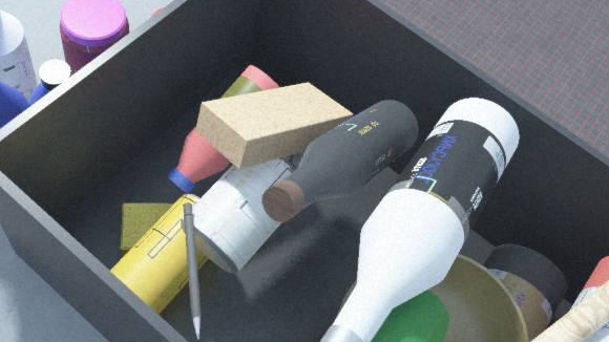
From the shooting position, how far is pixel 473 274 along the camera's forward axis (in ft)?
2.022

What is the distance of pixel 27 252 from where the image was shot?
619mm

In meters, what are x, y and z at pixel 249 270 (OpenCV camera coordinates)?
(-0.063, 0.114, 0.729)

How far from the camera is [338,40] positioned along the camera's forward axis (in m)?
0.734

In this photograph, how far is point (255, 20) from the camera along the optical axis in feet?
2.633

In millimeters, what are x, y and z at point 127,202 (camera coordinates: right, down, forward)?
(-199, 36, 705)

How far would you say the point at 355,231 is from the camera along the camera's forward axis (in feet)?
2.563

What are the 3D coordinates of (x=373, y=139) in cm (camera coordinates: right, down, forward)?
(6.3, -3.0, 59.4)

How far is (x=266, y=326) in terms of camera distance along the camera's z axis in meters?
0.702

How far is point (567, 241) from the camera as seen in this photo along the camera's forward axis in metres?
0.728

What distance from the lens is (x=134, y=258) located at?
621 mm

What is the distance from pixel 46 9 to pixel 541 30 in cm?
192.9

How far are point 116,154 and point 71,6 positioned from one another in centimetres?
17.0

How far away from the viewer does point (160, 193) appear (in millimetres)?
750
